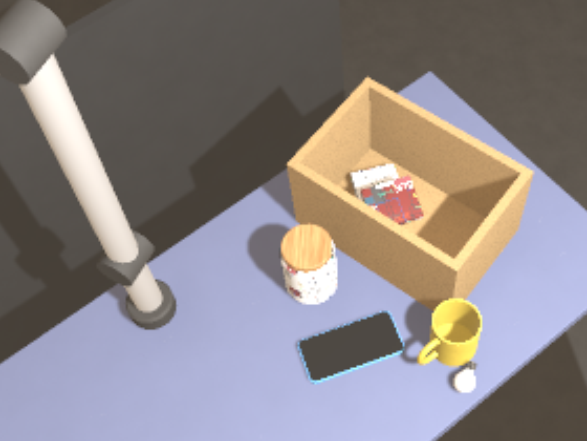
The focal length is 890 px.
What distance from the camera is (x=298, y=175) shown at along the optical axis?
4.312 ft

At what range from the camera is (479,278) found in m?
1.36

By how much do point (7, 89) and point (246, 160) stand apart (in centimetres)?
65.5

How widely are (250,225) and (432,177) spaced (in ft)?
1.01

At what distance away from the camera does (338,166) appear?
1.44m

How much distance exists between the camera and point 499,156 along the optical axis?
128.8 cm

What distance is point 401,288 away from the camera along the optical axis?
137.5 centimetres

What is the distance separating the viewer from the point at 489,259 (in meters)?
1.35

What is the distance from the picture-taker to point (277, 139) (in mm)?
1975

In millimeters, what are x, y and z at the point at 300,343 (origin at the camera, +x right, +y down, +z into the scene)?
(12, 185, 1343)

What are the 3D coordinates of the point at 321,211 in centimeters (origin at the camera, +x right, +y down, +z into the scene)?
(4.4, -1.4, 135.6)

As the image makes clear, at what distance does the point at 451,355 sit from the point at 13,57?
2.443 feet

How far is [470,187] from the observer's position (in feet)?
4.57

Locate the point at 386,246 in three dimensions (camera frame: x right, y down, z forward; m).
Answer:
(0.137, 0.038, 1.295)

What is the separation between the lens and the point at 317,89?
193.6 cm
